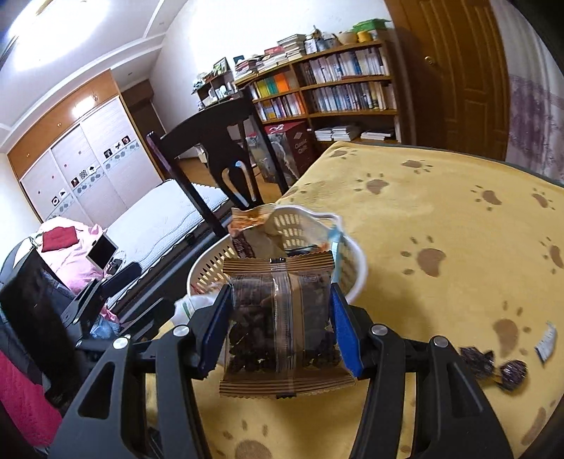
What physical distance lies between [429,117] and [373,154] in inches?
53.67

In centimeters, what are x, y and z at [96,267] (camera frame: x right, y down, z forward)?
(-122.6, 22.9, 104.6)

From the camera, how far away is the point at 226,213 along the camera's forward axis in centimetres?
137.0

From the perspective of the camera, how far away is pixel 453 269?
19.7cm

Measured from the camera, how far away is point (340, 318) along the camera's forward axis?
0.289 feet

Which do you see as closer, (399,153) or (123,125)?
(399,153)

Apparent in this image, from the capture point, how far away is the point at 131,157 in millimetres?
2962

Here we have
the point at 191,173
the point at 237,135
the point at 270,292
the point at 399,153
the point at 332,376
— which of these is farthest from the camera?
the point at 191,173

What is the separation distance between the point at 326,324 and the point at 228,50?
291.7 cm

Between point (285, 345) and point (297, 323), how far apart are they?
0.47 inches

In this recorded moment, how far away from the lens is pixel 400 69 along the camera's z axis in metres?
1.03

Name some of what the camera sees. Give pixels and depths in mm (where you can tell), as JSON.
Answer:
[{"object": "yellow paw-print tablecloth", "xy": [440, 211], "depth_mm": 261}, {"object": "white basket", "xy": [352, 278]}, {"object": "small silver sachet", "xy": [546, 342]}]

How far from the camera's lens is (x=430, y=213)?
0.871 ft

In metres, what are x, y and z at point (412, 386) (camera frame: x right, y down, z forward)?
(0.120, 0.140, 0.133)

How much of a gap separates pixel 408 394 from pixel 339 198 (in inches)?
11.89

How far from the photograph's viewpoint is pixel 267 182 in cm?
228.7

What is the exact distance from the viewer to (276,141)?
1.75 meters

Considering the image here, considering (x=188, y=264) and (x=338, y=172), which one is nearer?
(x=338, y=172)
